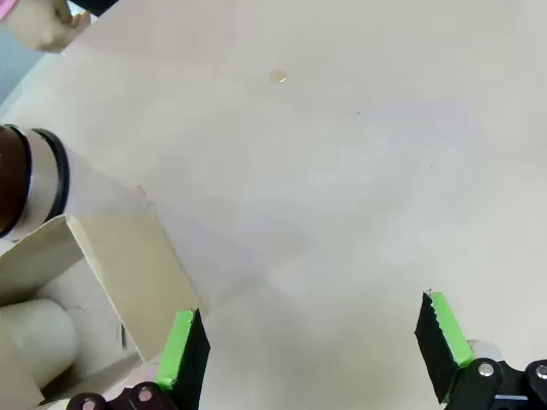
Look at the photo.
Query: Roughly how much farther back than the small brown cardboard carrier at (126, 274) is the light-brown table at (372, 152)?
A. 5 cm
B. 8 cm
Result: A
Query: Which is more close to camera, the reddish-brown drink at (11, 189) or the point at (81, 289)?
A. the reddish-brown drink at (11, 189)
B. the point at (81, 289)
Result: A
Query: From this vantage point, how far off is the pale cylinder at (38, 337)?
A. 5 cm
B. 10 cm
C. 44 cm
D. 21 cm
Result: D
Query: Find the depth of the point at (342, 151).
A. 14 cm
B. 24 cm
C. 41 cm
Result: B
Query: What's the distance from my viewpoint to the point at (6, 318)?
A. 4 cm
B. 9 cm
C. 20 cm
D. 2 cm
Result: C
